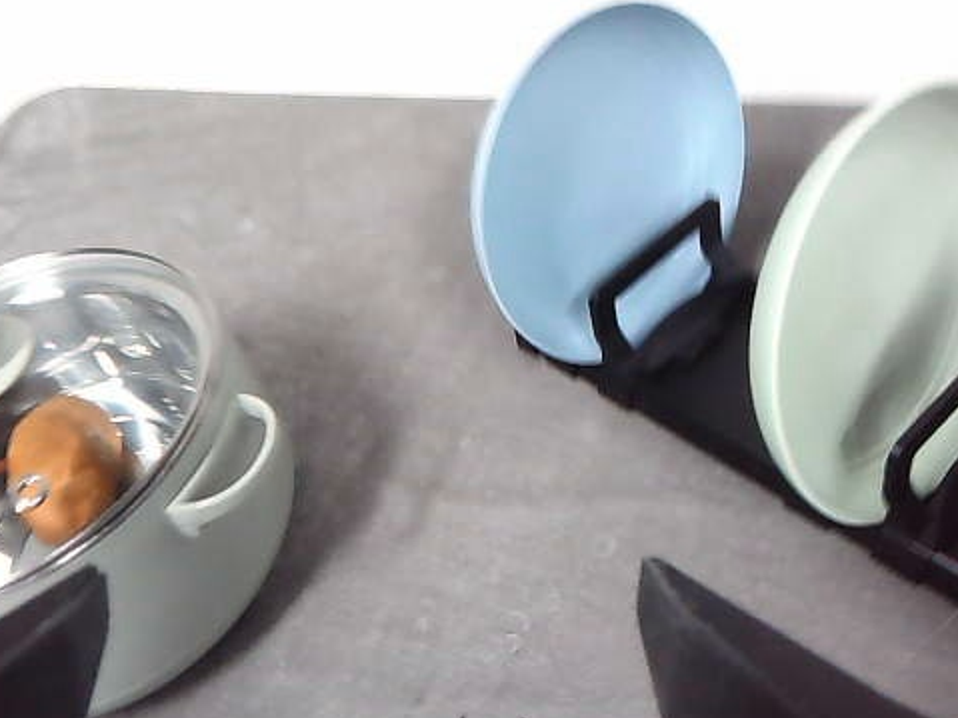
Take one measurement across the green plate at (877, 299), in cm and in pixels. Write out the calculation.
Real size ~ 18.9 cm
Edges: (871, 108), (871, 526)
Size in the image = 526 - 108 = 418 px
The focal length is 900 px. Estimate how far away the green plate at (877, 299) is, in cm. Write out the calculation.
Distance from the camera = focal length * real size / size in the image = 900 * 18.9 / 418 = 40.7 cm
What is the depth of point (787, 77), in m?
0.686
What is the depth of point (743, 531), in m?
0.467
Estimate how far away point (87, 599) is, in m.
0.114
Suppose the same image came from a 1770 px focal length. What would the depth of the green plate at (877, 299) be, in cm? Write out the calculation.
Distance from the camera = focal length * real size / size in the image = 1770 * 18.9 / 418 = 80.0 cm
